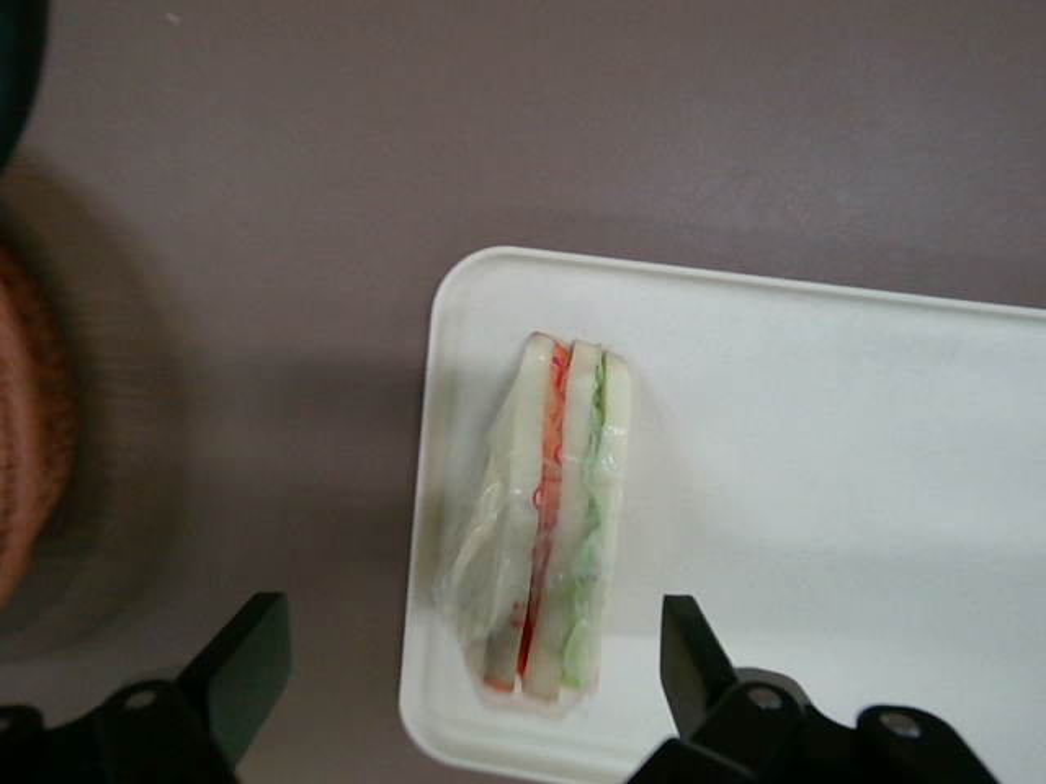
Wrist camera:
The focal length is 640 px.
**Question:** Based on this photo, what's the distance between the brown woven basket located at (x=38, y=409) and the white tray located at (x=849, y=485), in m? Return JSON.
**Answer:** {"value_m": 0.36}

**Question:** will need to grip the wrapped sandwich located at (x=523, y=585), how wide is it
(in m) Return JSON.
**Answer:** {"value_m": 0.07}

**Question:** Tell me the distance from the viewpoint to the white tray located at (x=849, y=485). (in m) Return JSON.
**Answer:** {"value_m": 0.29}

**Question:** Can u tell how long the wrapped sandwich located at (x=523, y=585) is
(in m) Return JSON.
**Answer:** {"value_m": 0.15}

